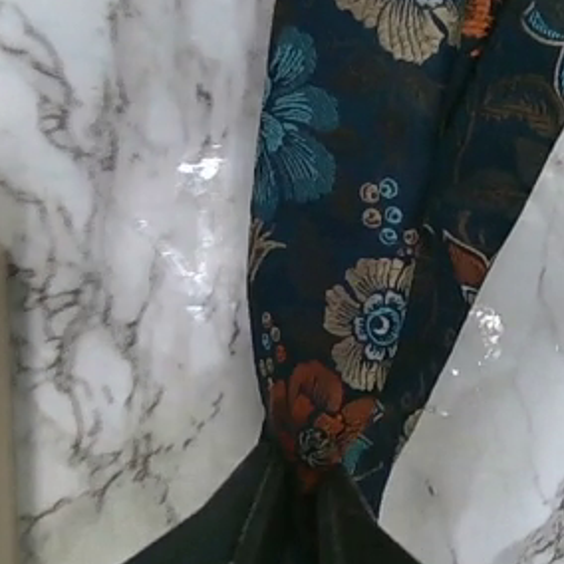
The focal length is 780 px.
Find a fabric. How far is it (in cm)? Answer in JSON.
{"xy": [447, 26], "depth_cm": 12.8}
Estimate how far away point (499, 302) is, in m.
0.165
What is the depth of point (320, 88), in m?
0.131
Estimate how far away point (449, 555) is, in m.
0.202
